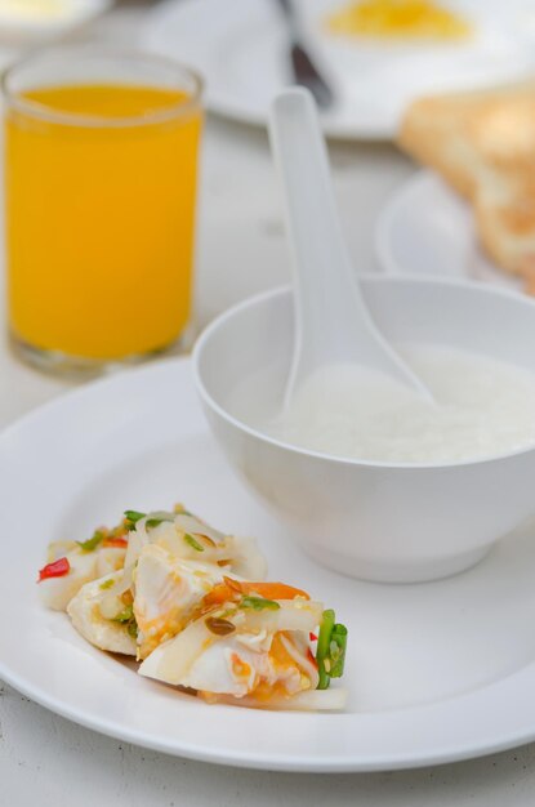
Distance, the food on plate near (196,611) to the chopped green onion near (330,649) (m)?
Answer:
0.037 meters
What is the direct line distance between pixel (136,591) and the white ceramic spoon near (321,255) (m)?
Answer:
0.163 meters
Range to the white ceramic spoon (m)?
Answer:
0.660 meters
Could you work out the distance between pixel (526,588) and pixel (102,342) (m)?
Answer:
0.210 meters
between pixel (324,352) and the chopped green onion near (330,649) which is further from camera
Answer:
pixel (324,352)
Is the food on plate near (196,611) or pixel (102,342) the nearer one?
Answer:
the food on plate near (196,611)
